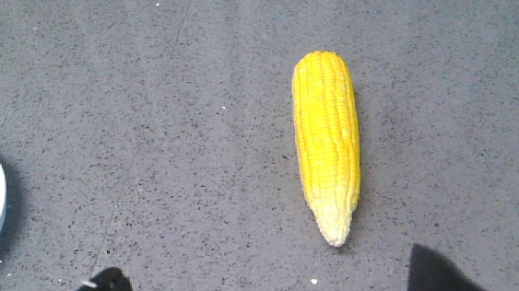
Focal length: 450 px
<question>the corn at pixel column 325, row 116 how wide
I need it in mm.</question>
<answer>45 millimeters.</answer>
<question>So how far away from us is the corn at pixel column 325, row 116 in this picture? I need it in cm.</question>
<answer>33.8 centimeters.</answer>
